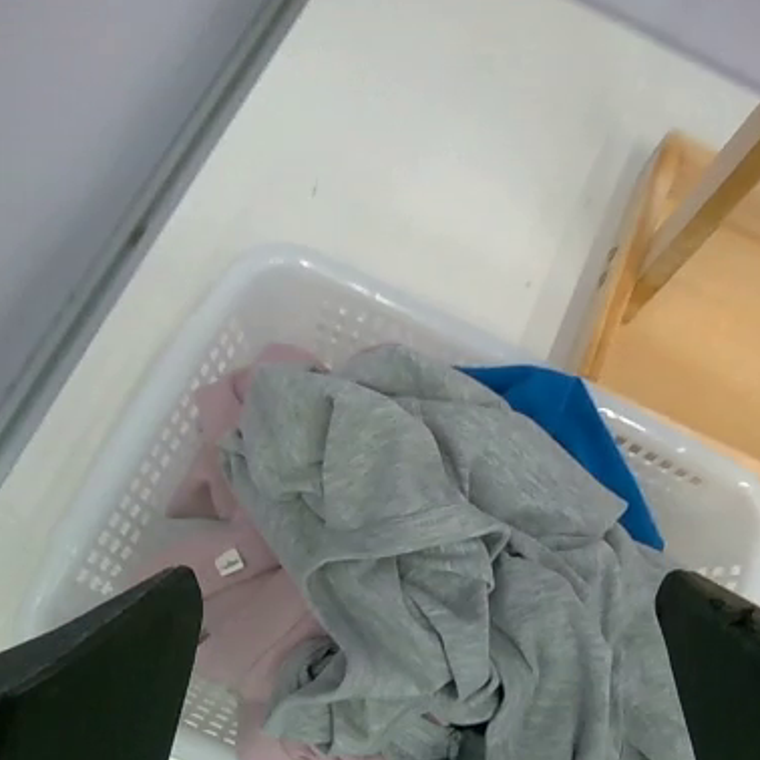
Ignoring sideways offset, the white basket at (280, 292) is ahead of the fingertips along the approach axis by 286 mm.
The white basket at (280, 292) is positioned to the gripper's left.
The approach-axis offset between the TCP and the blue garment at (553, 397) is 234 mm.
